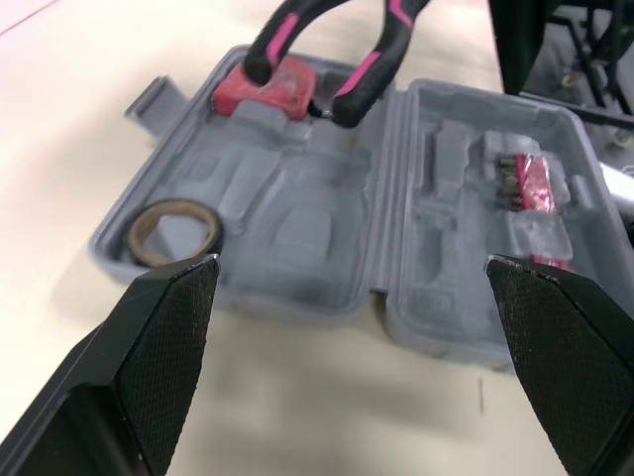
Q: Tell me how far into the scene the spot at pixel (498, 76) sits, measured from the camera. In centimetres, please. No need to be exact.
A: ~35 cm
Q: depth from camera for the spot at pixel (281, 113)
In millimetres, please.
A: ~237 mm
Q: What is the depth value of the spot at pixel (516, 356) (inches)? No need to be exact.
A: ~4 in
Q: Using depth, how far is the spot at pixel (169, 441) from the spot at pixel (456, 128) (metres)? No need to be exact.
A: ~0.24 m
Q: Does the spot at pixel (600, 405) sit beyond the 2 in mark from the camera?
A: yes
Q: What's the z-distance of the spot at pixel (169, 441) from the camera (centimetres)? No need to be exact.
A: ~7 cm
